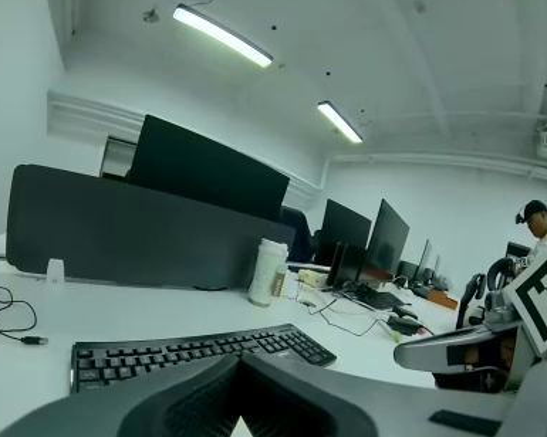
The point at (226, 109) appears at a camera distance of 356.6 centimetres.
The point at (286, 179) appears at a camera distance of 93.0 centimetres.
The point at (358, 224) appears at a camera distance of 144.9 centimetres.
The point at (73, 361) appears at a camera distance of 14.9 centimetres.
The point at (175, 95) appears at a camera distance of 295.0 centimetres.
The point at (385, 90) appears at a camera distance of 315.1 centimetres.
